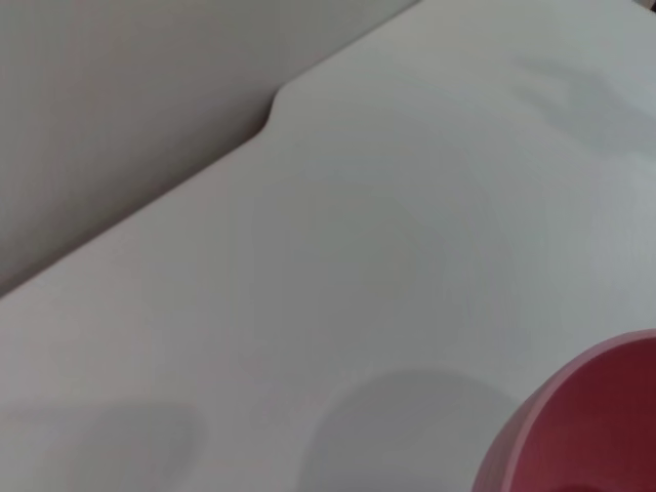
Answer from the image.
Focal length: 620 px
Question: Determine the additional camera distance of the surface at (425, 160) over the surface at (111, 44).
Answer: From the viewpoint, the surface at (425, 160) is farther than the surface at (111, 44) by approximately 11.5 cm.

Question: How much distance separates the camera from the surface at (415, 381)?
Answer: Looking through the camera, the surface at (415, 381) is about 32.2 cm away.

Question: Estimate how far from the lens the surface at (397, 284) is.
Answer: The surface at (397, 284) sits 35.7 cm from the camera.

Question: Is the distance from the camera to the surface at (364, 216) smaller than the distance from the camera to the surface at (216, 355)? Answer yes or no.
Answer: no

